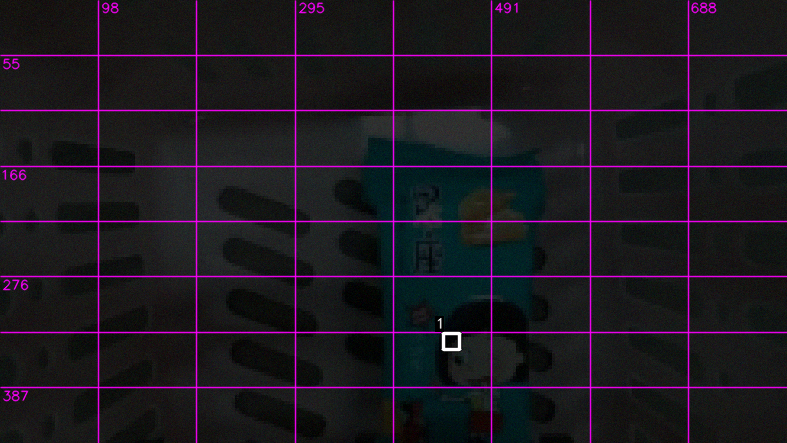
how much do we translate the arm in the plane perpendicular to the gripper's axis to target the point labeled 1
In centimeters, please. right 2.6, up 1.5
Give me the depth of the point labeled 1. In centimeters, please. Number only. 18.7
